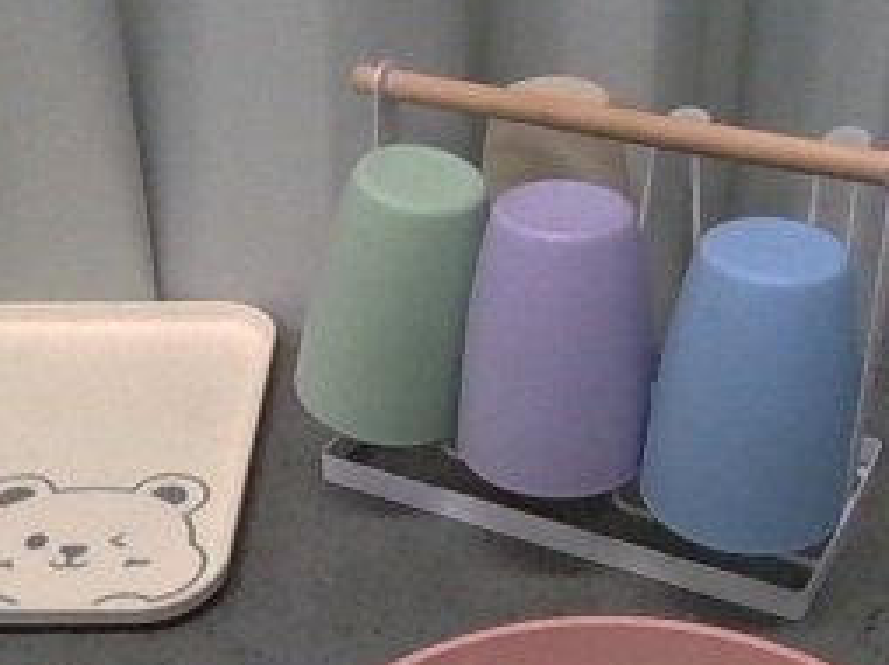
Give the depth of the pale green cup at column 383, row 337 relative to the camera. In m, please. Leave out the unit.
0.560
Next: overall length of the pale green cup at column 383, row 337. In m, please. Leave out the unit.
0.123
